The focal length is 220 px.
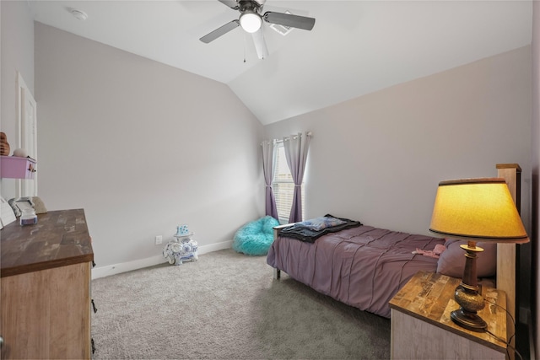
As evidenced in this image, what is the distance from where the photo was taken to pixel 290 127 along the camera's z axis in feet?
13.3

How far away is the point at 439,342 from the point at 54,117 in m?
3.94

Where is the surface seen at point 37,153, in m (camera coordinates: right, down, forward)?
(-2.59, -0.29, 2.48)

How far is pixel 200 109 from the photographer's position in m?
3.71

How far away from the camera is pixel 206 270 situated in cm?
308

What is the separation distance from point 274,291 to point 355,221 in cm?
146

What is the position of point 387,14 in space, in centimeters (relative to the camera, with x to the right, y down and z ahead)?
(110, -154, 207)

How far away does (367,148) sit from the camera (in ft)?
9.84

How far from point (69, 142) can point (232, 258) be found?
262 cm

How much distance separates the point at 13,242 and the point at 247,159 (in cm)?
357

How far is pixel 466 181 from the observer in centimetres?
99

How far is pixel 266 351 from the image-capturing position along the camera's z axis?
1.64 metres

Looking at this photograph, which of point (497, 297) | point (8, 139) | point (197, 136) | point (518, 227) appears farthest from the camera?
point (197, 136)

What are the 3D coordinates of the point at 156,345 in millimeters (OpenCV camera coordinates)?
(-870, 1268, 1708)

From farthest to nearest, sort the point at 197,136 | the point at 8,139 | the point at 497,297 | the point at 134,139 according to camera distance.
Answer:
1. the point at 197,136
2. the point at 134,139
3. the point at 8,139
4. the point at 497,297

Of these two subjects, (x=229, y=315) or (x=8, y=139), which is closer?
(x=8, y=139)

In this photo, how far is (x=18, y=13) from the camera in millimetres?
1886

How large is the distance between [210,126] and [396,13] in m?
2.89

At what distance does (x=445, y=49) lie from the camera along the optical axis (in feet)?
7.15

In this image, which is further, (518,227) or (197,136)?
(197,136)

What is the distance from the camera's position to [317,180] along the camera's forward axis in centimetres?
363

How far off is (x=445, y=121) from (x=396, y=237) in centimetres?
133
